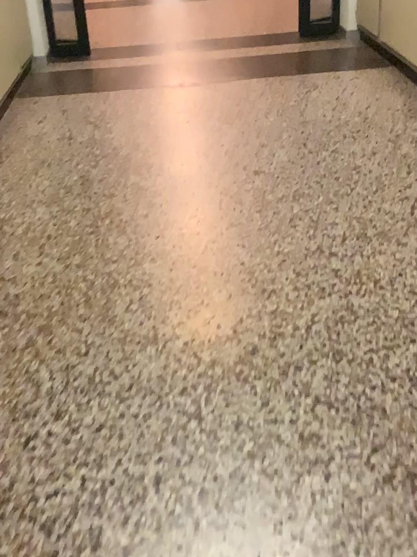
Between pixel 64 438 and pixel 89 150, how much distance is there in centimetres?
243

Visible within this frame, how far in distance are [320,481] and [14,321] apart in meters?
1.25

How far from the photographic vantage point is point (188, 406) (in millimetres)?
2168

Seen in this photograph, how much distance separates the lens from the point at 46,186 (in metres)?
3.76

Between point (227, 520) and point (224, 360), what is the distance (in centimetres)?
65

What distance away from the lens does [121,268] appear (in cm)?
294

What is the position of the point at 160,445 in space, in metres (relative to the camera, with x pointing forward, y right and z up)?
(2.03, -0.13, -0.45)

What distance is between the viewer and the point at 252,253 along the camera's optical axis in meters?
2.98

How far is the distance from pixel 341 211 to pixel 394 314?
33.9 inches

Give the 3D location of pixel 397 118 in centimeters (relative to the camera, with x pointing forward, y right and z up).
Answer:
(437, 110, 92)

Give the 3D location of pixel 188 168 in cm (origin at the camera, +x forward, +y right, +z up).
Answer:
(386, -10, 56)

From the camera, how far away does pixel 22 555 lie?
5.64ft

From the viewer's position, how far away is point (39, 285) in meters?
2.84

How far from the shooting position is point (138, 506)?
1840 mm

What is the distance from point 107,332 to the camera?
2541 millimetres

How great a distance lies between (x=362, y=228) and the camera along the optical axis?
3110 mm
